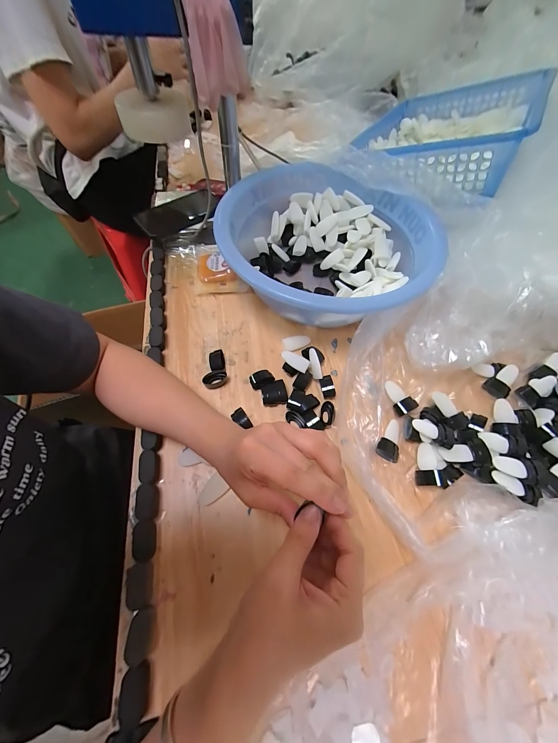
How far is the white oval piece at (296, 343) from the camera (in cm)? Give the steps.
Edge pixels: (282, 346), (310, 339)
Real size ≈ 4.4 cm
Apparent size = √((310 − 282)² + (346 − 339)²) = 29 px
Focal length ≈ 270 px
Distance from the camera = focal length × real size / apparent size = 270 × 4.4 / 29 = 41.0 cm
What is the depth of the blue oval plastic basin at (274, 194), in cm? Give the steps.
Edge pixels: (216, 243), (447, 243)
Real size ≈ 38.2 cm
Apparent size = 447 − 216 = 231 px
Distance from the camera = focal length × real size / apparent size = 270 × 38.2 / 231 = 44.6 cm
